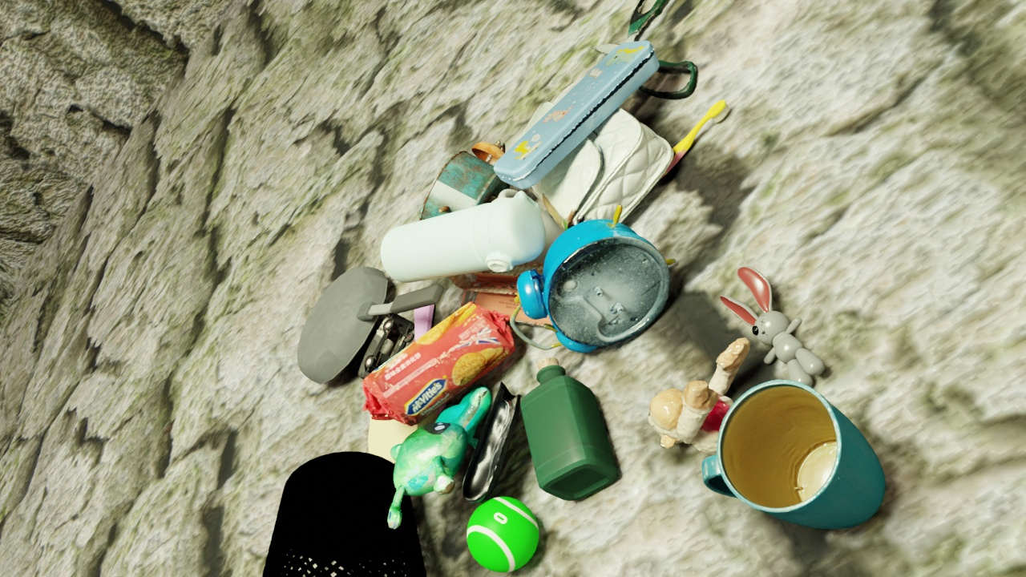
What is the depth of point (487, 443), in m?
0.701
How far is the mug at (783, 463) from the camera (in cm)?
50.1
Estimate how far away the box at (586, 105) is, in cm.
75.5
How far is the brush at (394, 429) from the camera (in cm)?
87.3
